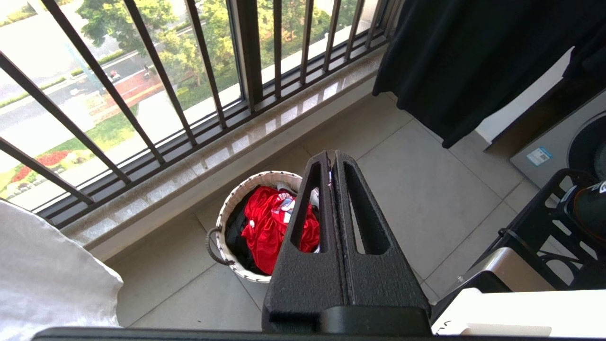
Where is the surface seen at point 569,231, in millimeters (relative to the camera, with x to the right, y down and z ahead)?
(403, 86, 463)

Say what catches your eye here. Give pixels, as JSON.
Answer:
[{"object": "laundry basket", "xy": [227, 212]}, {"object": "red garment", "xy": [275, 227]}]

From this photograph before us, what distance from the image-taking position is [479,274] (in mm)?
417

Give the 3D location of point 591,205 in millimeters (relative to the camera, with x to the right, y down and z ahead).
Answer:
(405, 44, 432)

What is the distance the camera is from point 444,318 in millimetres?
392

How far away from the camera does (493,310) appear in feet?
1.049

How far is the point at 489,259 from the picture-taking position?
1.419ft

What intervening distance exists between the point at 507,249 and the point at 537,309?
17.6cm

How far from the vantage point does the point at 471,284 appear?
1.381 feet

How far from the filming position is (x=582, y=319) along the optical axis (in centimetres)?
22.6

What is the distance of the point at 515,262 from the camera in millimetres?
416

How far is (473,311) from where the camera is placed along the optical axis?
35.0 cm
